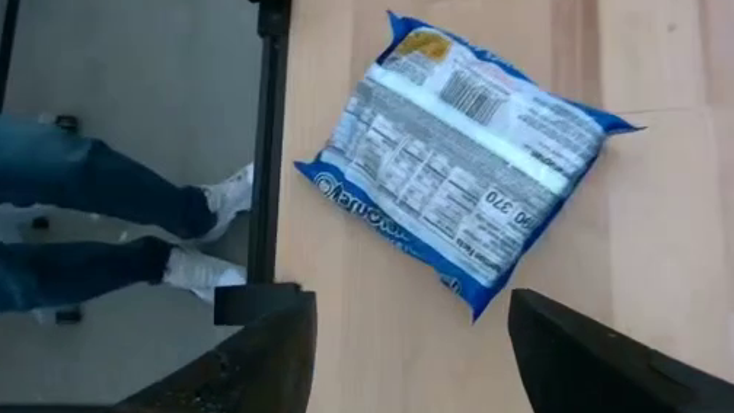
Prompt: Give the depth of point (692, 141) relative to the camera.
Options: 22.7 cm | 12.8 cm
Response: 22.7 cm

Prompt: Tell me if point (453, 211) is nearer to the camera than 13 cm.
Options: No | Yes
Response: No

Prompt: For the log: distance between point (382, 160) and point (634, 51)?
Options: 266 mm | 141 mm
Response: 141 mm

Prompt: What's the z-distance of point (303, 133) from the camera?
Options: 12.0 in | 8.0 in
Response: 12.0 in

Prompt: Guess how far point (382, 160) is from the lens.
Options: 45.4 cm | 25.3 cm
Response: 25.3 cm

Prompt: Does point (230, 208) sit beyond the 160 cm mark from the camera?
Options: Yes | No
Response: No

